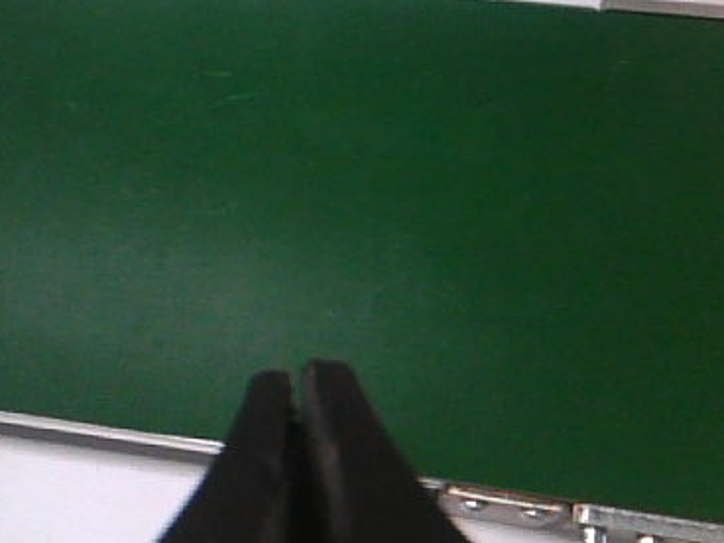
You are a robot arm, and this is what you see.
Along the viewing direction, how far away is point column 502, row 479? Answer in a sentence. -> The camera is separated from point column 502, row 479 by 264 millimeters.
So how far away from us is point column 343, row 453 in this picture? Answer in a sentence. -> From the lens, point column 343, row 453 is about 95 millimeters away.
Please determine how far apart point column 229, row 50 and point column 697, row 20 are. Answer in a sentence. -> The distance separating point column 229, row 50 and point column 697, row 20 is roughly 146 millimeters.
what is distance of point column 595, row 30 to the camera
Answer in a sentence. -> The z-distance from the camera to point column 595, row 30 is 303 millimeters.
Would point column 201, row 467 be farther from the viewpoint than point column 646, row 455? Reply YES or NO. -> YES
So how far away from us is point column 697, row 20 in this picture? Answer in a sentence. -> As far as I can tell, point column 697, row 20 is 303 millimeters from the camera.
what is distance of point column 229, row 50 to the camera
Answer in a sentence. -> From the viewpoint of this photo, point column 229, row 50 is 300 millimeters away.
